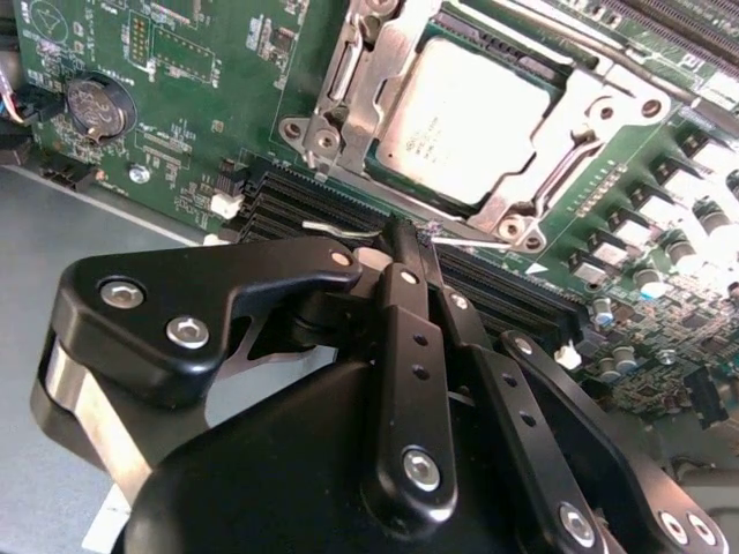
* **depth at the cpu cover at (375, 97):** 135 mm
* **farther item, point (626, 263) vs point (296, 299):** point (626, 263)
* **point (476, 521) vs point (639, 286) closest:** point (476, 521)
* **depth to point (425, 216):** 166 mm
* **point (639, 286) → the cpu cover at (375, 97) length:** 114 mm
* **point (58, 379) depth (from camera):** 74 mm
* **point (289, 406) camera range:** 72 mm
